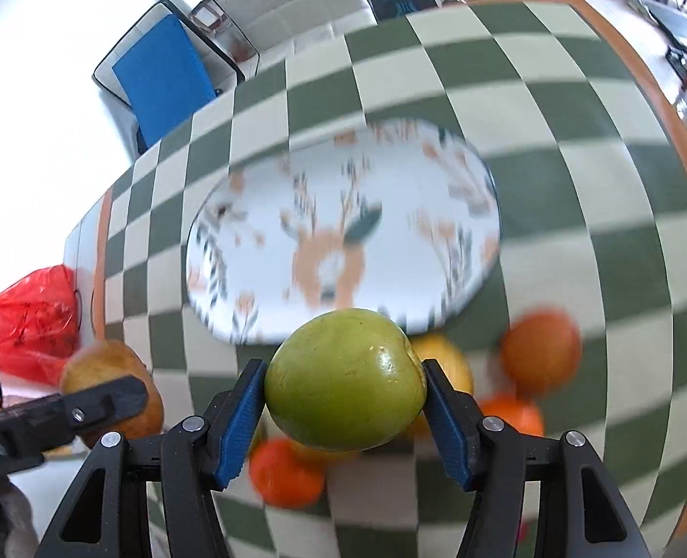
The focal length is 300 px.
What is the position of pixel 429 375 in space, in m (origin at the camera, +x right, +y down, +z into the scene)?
(0.031, 0.035, 0.101)

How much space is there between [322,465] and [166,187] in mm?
381

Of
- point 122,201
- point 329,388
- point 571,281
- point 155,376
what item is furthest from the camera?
point 122,201

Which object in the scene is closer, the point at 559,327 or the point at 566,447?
the point at 566,447

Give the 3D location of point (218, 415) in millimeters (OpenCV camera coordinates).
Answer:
(-36, 39, 74)

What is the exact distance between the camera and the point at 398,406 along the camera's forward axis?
0.281 ft

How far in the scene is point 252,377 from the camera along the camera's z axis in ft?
0.32

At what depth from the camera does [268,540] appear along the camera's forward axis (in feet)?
0.75

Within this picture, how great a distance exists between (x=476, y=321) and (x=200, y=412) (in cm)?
28.6

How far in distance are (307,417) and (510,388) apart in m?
0.16

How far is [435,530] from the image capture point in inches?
6.89

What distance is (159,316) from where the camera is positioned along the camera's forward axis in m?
0.32

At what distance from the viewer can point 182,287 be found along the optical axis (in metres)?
0.30

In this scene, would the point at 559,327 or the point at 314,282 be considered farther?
the point at 314,282

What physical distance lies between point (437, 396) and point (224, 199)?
0.853 ft

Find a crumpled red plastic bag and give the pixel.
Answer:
[29, 322]

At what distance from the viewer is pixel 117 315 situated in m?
0.36

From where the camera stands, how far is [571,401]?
15.6 centimetres
